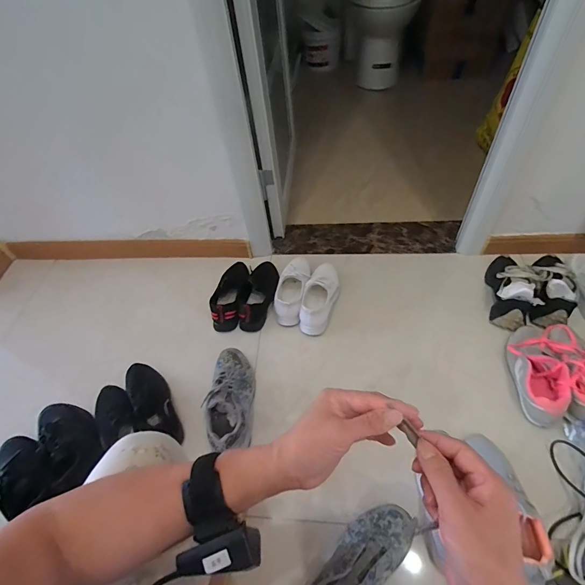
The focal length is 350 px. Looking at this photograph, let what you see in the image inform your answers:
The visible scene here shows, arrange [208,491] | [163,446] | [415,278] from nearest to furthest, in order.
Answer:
[208,491] → [163,446] → [415,278]

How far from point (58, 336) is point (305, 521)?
2.936ft

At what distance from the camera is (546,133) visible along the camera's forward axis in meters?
0.836

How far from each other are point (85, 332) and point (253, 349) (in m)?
0.533

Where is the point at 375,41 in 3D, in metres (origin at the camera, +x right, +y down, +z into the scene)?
(0.473, -1.432, 2.001)

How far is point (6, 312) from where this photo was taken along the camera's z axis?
118.6 cm

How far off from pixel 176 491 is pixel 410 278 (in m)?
0.978

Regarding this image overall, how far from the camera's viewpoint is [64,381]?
101.0 cm

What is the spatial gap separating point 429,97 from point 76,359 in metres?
2.311

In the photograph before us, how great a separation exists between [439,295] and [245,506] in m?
0.931

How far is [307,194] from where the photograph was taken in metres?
1.485

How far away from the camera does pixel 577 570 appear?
0.591 meters

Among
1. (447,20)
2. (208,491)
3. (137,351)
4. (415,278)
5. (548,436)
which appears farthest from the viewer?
(447,20)

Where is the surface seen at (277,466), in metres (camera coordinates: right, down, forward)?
(-0.013, 0.156, 0.314)

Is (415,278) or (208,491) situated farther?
(415,278)

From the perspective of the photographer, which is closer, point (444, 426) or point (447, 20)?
point (444, 426)

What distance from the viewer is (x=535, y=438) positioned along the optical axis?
76.4 cm

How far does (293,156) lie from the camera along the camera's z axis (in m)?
1.536

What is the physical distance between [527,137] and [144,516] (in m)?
1.044

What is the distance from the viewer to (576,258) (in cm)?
105.4

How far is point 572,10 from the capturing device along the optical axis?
2.125ft

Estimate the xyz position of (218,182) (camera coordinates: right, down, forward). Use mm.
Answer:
(-218, -325, 1033)
